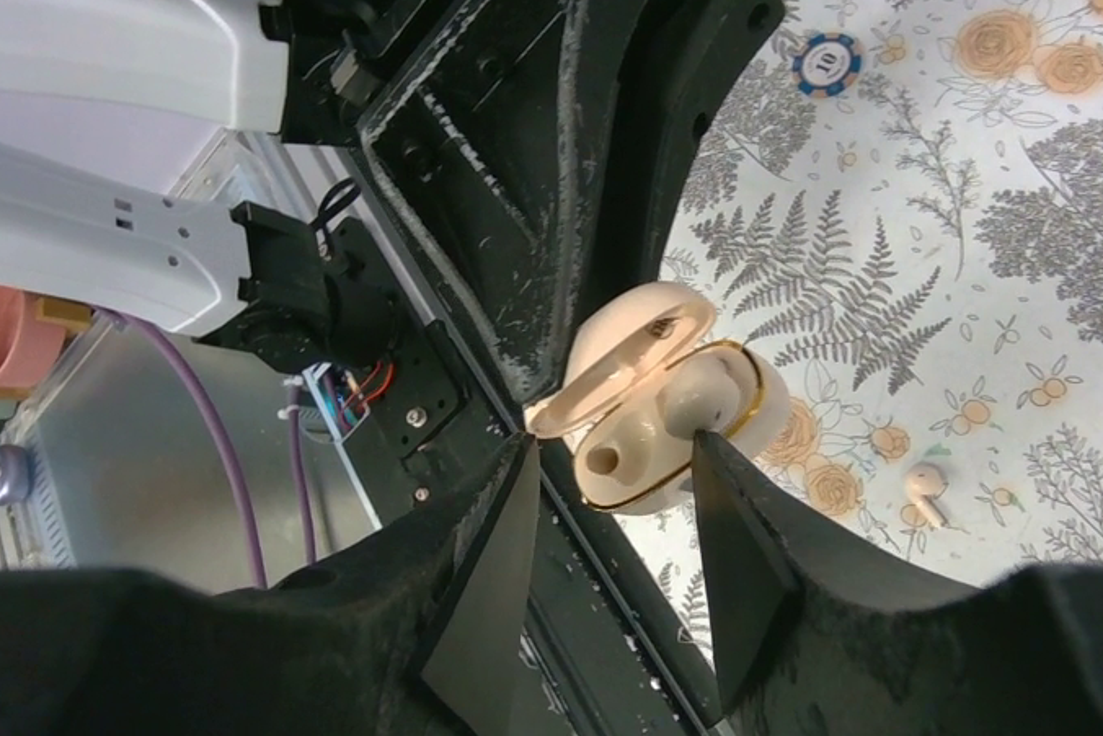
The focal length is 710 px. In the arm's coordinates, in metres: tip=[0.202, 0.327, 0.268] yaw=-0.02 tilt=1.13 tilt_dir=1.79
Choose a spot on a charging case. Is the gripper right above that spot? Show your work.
Charging case: pixel (633, 354)
Going straight down, the gripper lands at: (648, 450)
Error right in the image ≈ 0.001 m
Error up in the image ≈ 0.021 m
Image right, in the arm's axes = (cos(yaw), sin(yaw)) = (cos(-0.02), sin(-0.02)) = (1.000, -0.020)
Image up, in the arm's axes = (-sin(yaw), cos(yaw)) = (0.020, 1.000)
Move = error right × image right + error up × image up = 0.001 × (1.000, -0.020) + 0.021 × (0.020, 1.000) = (0.001, 0.021) m
New position = tip + move = (0.202, 0.327) + (0.001, 0.021) = (0.203, 0.348) m
Distance to move = √(0.001² + 0.021²) = 0.021 m
Lined up (within 0.02 m)? 0.021 ≥ 0.02, so no
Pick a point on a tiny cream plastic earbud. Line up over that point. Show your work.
Tiny cream plastic earbud: pixel (925, 482)
Going straight down, the gripper lands at: (648, 450)
Error right in the image ≈ 0.044 m
Error up in the image ≈ -0.003 m
Image right, in the arm's axes = (cos(yaw), sin(yaw)) = (cos(-0.02), sin(-0.02)) = (1.000, -0.020)
Image up, in the arm's axes = (-sin(yaw), cos(yaw)) = (0.020, 1.000)
Move = error right × image right + error up × image up = 0.044 × (1.000, -0.020) + (-0.003) × (0.020, 1.000) = (0.044, -0.004) m
New position = tip + move = (0.202, 0.327) + (0.044, -0.004) = (0.246, 0.323) m
Distance to move = √(0.044² + (-0.004)²) = 0.044 m
Already lined up (within 0.02 m)? 0.044 ≥ 0.02, so no
